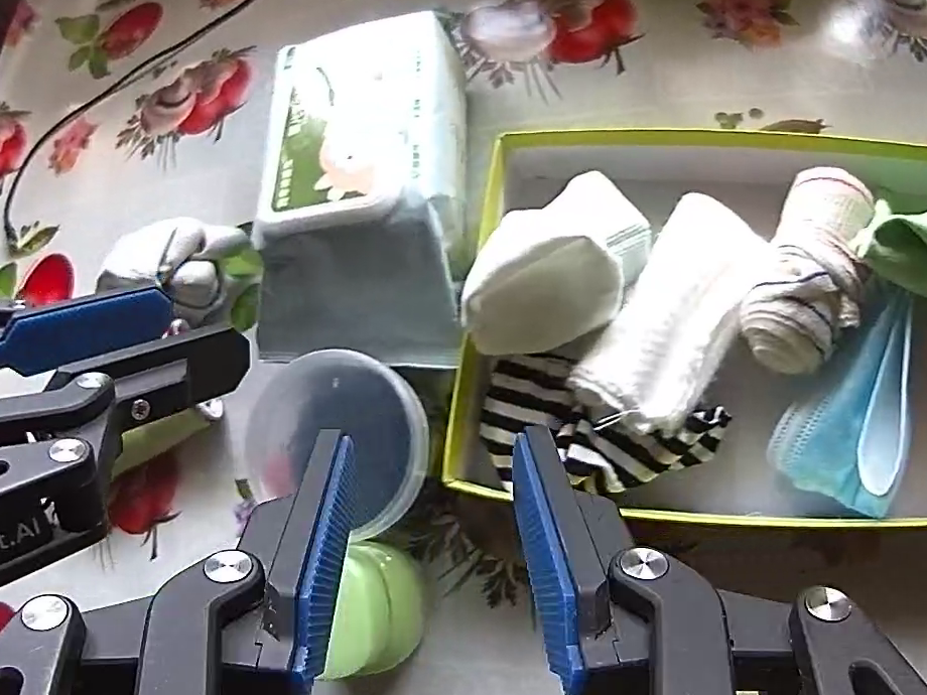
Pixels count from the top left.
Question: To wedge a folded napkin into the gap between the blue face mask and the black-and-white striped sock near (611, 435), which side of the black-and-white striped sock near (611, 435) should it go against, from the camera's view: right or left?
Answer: right

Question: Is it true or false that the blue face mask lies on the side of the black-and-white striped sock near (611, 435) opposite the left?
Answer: true

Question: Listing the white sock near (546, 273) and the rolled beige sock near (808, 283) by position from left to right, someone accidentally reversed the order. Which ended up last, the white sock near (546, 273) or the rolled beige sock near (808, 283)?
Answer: the white sock

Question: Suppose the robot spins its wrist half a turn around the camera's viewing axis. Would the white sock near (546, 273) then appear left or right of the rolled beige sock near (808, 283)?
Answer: right

